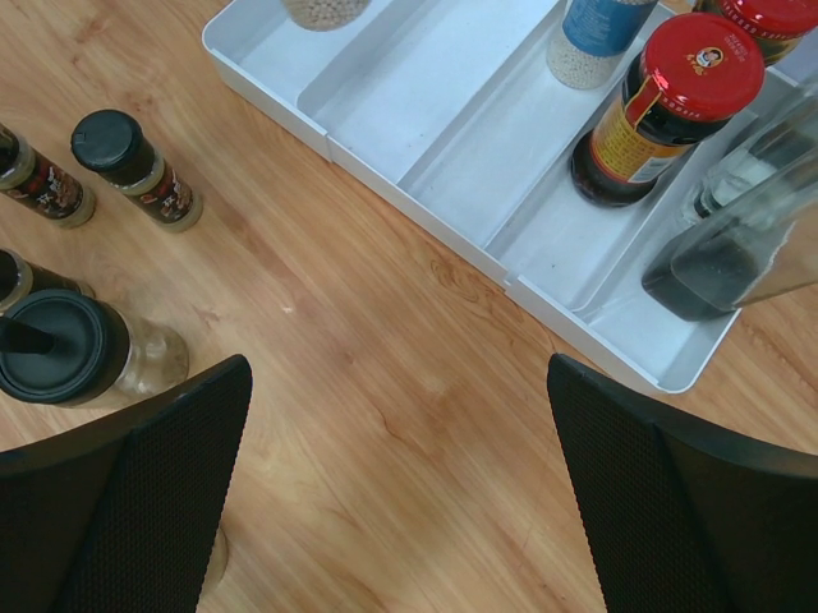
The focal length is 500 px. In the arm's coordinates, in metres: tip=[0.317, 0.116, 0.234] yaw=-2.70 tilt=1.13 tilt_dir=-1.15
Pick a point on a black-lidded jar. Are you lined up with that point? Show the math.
Black-lidded jar: pixel (109, 143)
Going straight down, the gripper lands at: (388, 410)
Error right in the picture: about -0.167 m
Error up in the picture: about 0.147 m
Picture right, in the arm's axes = (cos(yaw), sin(yaw)) = (cos(-2.70), sin(-2.70)) = (-0.904, -0.427)
Picture up, in the arm's axes = (-sin(yaw), cos(yaw)) = (0.427, -0.904)
Move = error right * picture right + error up * picture up = -0.167 * (-0.904, -0.427) + 0.147 * (0.427, -0.904) = (0.214, -0.062) m
Goal = tip + move = (0.317, 0.116) + (0.214, -0.062) = (0.531, 0.054) m
Distance to move = sqrt(0.214^2 + (-0.062)^2) = 0.223 m
Lined up (within 0.02 m)? 0.223 >= 0.02, so no
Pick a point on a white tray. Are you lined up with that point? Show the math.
White tray: pixel (432, 96)
Going straight down, the gripper lands at: (388, 410)
Error right in the picture: about 0.034 m
Error up in the picture: about 0.257 m
Picture right, in the arm's axes = (cos(yaw), sin(yaw)) = (cos(-2.70), sin(-2.70)) = (-0.904, -0.427)
Picture up, in the arm's axes = (-sin(yaw), cos(yaw)) = (0.427, -0.904)
Move = error right * picture right + error up * picture up = 0.034 * (-0.904, -0.427) + 0.257 * (0.427, -0.904) = (0.079, -0.247) m
Goal = tip + move = (0.317, 0.116) + (0.079, -0.247) = (0.396, -0.131) m
Distance to move = sqrt(0.079^2 + (-0.247)^2) = 0.259 m
Lined up (within 0.02 m)? 0.259 >= 0.02, so no
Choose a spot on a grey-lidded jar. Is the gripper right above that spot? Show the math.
Grey-lidded jar: pixel (78, 351)
Going straight down, the gripper lands at: (388, 410)
Error right in the picture: about -0.164 m
Error up in the picture: about 0.023 m
Picture right, in the arm's axes = (cos(yaw), sin(yaw)) = (cos(-2.70), sin(-2.70)) = (-0.904, -0.427)
Picture up, in the arm's axes = (-sin(yaw), cos(yaw)) = (0.427, -0.904)
Move = error right * picture right + error up * picture up = -0.164 * (-0.904, -0.427) + 0.023 * (0.427, -0.904) = (0.158, 0.049) m
Goal = tip + move = (0.317, 0.116) + (0.158, 0.049) = (0.475, 0.165) m
Distance to move = sqrt(0.158^2 + 0.049^2) = 0.165 m
Lined up (within 0.02 m)? 0.165 >= 0.02, so no
